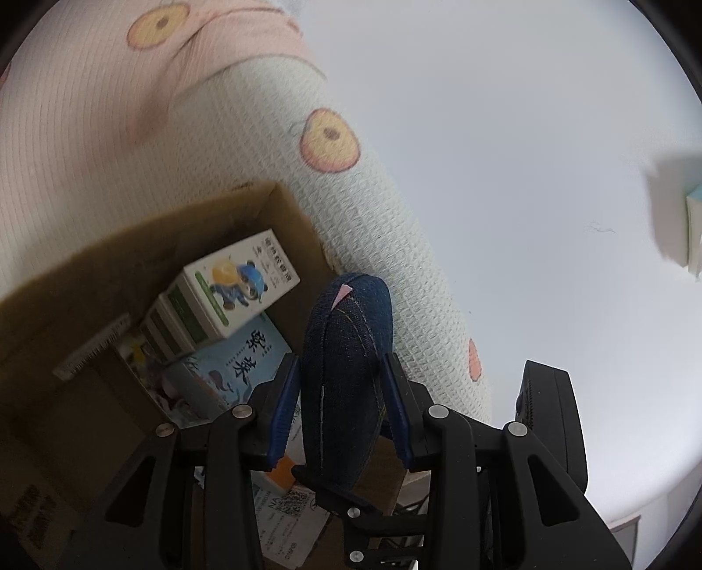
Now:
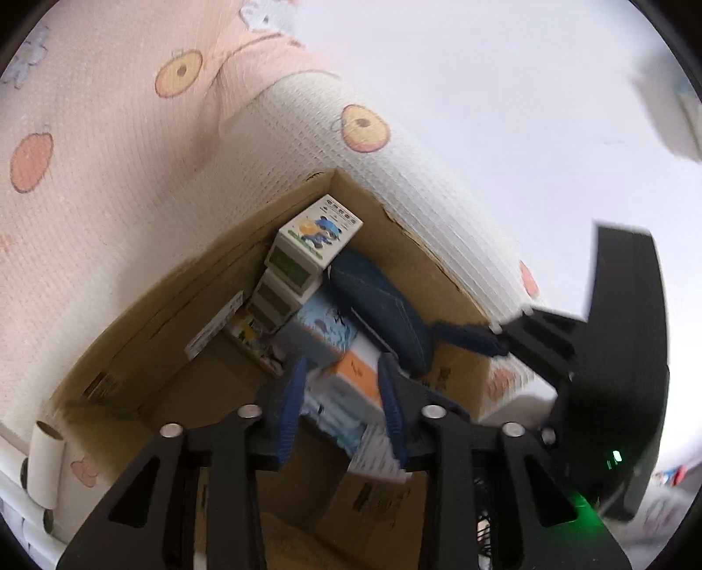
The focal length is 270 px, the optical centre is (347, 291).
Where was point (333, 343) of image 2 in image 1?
[227, 402]
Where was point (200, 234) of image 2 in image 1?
[118, 220]
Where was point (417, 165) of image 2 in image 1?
[380, 202]
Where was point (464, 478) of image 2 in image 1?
on the gripper
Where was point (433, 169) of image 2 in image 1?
[398, 213]
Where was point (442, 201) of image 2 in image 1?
[399, 255]
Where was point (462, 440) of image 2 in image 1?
on the gripper
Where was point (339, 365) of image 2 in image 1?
hidden
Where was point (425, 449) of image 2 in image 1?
on the gripper
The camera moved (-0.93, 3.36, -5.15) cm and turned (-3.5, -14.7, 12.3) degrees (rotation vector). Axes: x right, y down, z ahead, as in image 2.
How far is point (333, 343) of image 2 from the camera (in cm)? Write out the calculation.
In image 1: (227, 402)
Lens distortion: too large to triangulate
Estimated depth ≈ 23.4 cm
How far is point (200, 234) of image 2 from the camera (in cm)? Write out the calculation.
In image 1: (118, 220)
Lens distortion: too large to triangulate
Estimated depth ≈ 32.1 cm
